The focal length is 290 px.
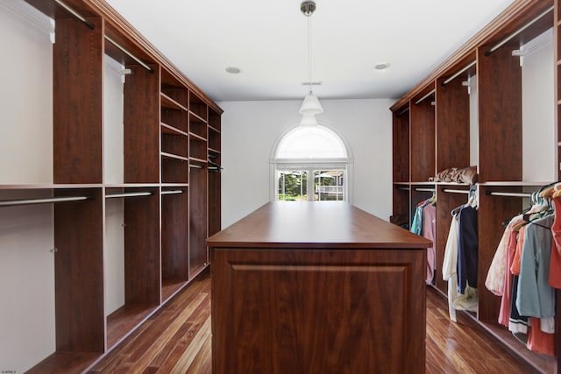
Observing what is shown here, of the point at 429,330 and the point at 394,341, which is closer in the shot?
the point at 394,341

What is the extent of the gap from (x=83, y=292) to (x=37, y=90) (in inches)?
57.2

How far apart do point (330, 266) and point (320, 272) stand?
0.04m

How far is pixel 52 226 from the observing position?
2.09m

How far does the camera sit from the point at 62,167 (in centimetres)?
205

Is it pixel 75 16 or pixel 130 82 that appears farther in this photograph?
pixel 130 82

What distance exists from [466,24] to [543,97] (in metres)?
0.89

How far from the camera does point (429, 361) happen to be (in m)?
2.16

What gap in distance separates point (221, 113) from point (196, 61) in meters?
1.56

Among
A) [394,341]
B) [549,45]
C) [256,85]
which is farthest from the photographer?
[256,85]

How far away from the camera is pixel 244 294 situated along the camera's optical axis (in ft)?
3.66

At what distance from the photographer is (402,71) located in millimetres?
3627

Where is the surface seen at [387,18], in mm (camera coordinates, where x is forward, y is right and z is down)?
(2430, 899, -1421)

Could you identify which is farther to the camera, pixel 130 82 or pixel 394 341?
pixel 130 82

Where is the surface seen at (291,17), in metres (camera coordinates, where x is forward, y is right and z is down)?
(2.41, 0.09, -1.42)

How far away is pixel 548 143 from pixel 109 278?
160 inches

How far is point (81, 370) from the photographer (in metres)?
1.92

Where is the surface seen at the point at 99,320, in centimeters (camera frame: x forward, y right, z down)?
(208, -131, 96)

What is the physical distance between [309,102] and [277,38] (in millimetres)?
688

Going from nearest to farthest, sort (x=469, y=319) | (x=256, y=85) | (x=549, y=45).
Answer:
(x=549, y=45), (x=469, y=319), (x=256, y=85)

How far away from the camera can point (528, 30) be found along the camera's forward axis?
2182mm

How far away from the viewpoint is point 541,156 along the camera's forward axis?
8.00 feet

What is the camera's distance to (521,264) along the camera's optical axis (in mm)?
1791
